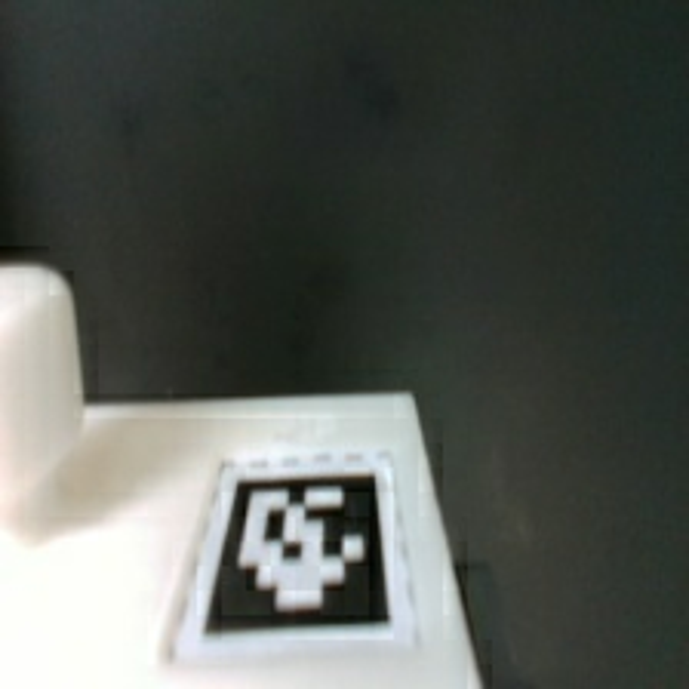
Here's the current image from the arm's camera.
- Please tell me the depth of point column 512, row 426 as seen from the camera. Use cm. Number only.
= 13.9
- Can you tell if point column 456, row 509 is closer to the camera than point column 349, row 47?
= no
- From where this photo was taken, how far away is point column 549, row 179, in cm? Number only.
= 12.5
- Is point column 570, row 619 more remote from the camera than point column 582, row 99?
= yes
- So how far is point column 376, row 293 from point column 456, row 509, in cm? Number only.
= 4.5
